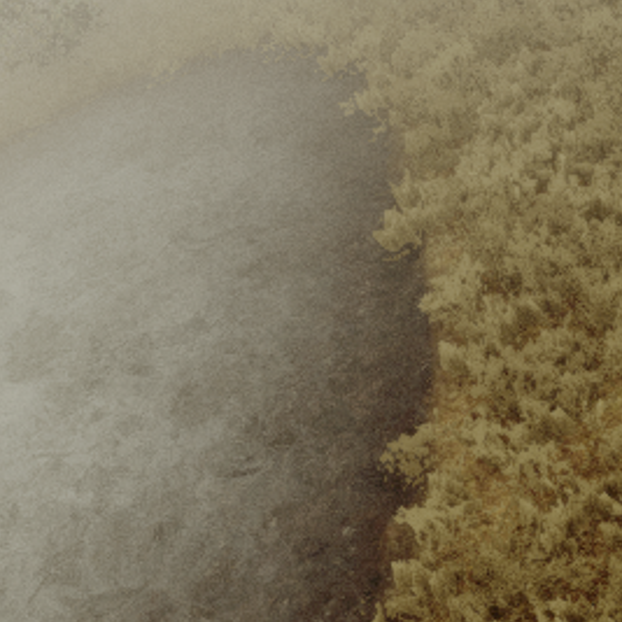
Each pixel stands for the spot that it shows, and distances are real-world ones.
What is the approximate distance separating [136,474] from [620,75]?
20.8 ft

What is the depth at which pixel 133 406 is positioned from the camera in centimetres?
818

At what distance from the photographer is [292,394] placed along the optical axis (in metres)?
7.29

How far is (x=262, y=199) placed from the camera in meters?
10.2

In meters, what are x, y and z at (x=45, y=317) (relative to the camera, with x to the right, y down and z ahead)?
(-3.86, 0.10, 10.40)

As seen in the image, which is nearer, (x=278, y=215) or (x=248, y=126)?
(x=278, y=215)

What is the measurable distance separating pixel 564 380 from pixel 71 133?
41.2ft

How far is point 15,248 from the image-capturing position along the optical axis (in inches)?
493

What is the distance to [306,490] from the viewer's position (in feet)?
21.0

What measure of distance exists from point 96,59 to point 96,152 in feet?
11.9

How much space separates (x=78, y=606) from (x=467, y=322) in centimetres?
424

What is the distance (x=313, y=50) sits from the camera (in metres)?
13.0

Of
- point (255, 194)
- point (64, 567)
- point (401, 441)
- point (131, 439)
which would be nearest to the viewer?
point (401, 441)

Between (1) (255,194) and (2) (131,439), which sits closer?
(2) (131,439)

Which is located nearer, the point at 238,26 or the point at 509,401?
the point at 509,401

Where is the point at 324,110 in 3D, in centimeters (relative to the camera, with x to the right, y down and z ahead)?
(15, -301, 1125)

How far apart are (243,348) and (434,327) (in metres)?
2.14

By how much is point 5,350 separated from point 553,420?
7613 millimetres

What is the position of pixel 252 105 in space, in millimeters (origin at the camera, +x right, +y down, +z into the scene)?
(-1040, -3450, 12485)

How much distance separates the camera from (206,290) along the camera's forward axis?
30.2 ft

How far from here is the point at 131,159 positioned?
42.9ft

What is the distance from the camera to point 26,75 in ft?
61.9

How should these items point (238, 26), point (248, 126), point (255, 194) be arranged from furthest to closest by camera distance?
point (238, 26) > point (248, 126) > point (255, 194)
